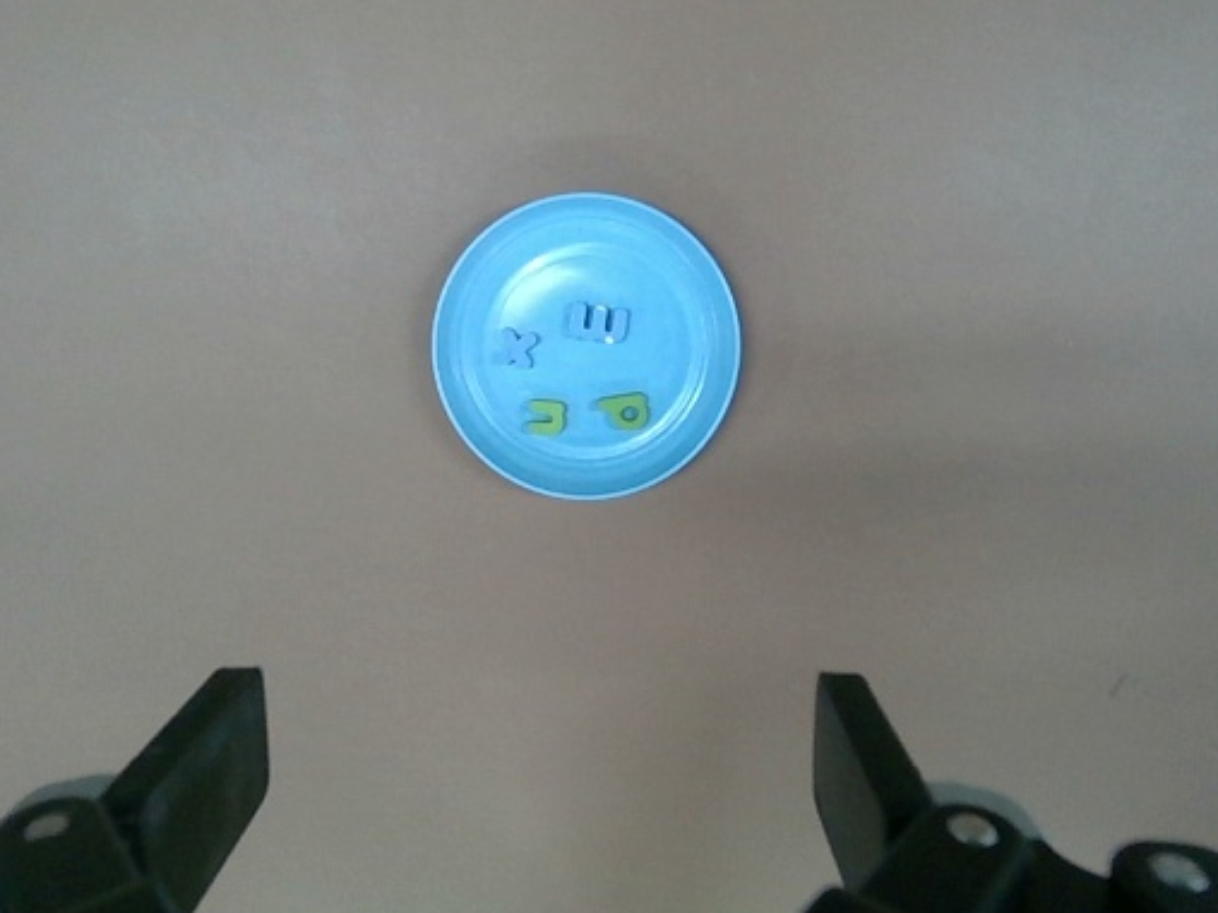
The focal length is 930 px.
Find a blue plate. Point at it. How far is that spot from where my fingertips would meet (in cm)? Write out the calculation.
Where the fingertips would meet: pixel (540, 725), depth ≈ 16.4 cm
Blue plate: pixel (587, 325), depth ≈ 61.9 cm
Forward = object depth − fingertip depth = 61.9 − 16.4 = 45.5 cm
Right of the fingertips ≈ 0.3 cm
Down from the fingertips ≈ -9.4 cm
Distance = √(forward² + right² + down²) = √(45.5² + 0.3² + (-9.4)²) = 46.5 cm
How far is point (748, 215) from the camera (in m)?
0.62
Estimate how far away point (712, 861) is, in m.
0.68
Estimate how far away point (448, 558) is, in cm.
64.5
